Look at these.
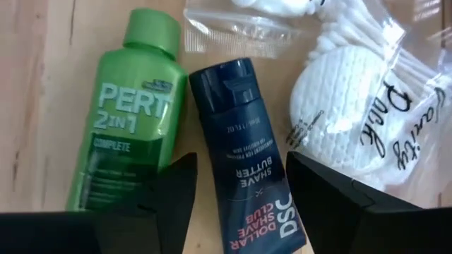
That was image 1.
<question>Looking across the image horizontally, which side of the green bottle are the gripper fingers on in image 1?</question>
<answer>right</answer>
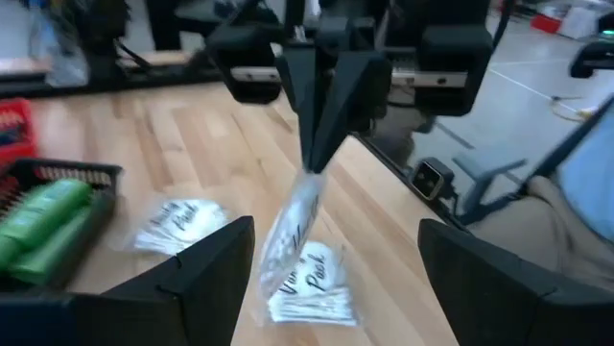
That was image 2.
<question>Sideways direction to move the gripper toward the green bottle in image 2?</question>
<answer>left</answer>
